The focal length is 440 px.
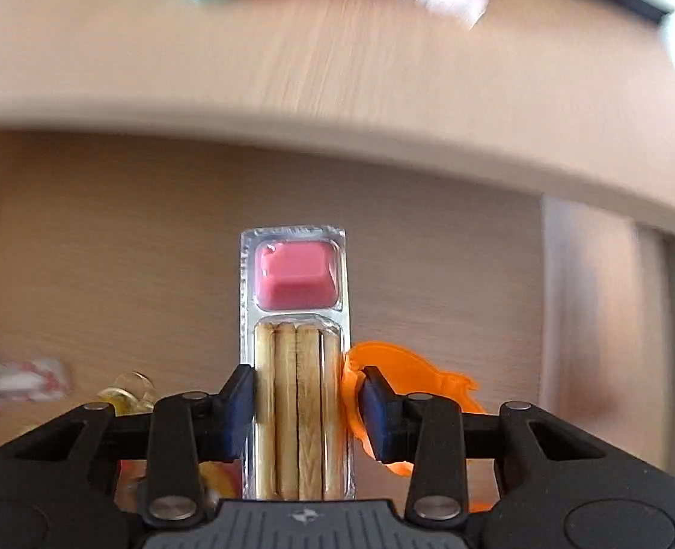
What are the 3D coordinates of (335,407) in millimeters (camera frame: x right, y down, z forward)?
(0, 40, 131)

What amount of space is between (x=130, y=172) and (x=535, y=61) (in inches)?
9.82

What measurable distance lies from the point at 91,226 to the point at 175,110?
5.95 inches

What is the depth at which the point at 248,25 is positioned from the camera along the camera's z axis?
0.540 ft

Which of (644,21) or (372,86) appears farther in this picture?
(644,21)

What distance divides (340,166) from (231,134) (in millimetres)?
136

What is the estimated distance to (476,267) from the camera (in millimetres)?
258

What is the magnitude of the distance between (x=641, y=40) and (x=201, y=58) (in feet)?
0.760

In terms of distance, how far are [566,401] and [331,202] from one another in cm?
17.5

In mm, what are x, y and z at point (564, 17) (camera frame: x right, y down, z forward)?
(120, -131, 182)

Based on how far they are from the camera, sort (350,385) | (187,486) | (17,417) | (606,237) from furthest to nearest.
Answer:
1. (17,417)
2. (606,237)
3. (350,385)
4. (187,486)

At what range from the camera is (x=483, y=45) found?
0.543ft

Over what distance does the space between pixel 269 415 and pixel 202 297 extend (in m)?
0.132

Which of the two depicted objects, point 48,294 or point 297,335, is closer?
point 297,335

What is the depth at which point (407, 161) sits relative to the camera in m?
0.149

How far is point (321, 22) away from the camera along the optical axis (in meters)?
0.166

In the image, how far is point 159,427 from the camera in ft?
0.248

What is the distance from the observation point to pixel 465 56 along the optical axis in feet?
0.530

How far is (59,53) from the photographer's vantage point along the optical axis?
0.529 feet

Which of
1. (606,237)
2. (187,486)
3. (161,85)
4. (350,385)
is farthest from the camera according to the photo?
(606,237)

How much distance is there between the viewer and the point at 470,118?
0.487ft

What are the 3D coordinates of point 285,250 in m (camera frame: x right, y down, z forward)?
(-0.017, -0.008, 0.146)

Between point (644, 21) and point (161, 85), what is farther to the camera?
point (644, 21)
